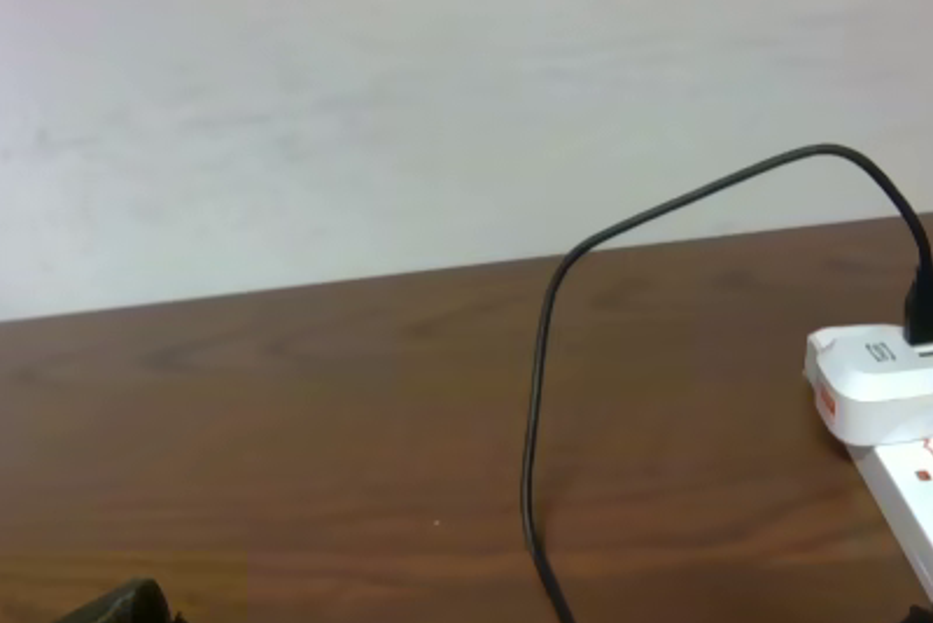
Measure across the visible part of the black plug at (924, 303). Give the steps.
Real span ≈ 3.5 cm
Edges: (924, 264), (924, 344)
Apparent span = 344 − 264 = 80 px
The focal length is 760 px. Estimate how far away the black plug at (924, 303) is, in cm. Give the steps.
Depth = focal length × real span ÷ apparent span = 760 × 3.5 ÷ 80 = 33.2 cm
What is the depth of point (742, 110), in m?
0.547
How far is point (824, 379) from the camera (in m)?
0.342
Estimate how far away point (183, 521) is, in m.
0.398
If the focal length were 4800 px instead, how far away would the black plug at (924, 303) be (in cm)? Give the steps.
Depth = focal length × real span ÷ apparent span = 4800 × 3.5 ÷ 80 = 210.0 cm
